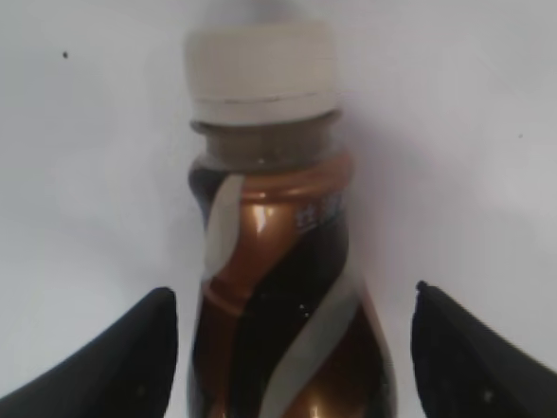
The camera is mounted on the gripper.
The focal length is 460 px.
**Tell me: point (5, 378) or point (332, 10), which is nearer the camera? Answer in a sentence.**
Point (332, 10) is nearer the lens.

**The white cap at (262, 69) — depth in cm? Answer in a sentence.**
It's roughly 8.5 cm from the lens.

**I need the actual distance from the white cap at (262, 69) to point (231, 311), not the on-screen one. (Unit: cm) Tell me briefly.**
Best guess: 5.0 cm.

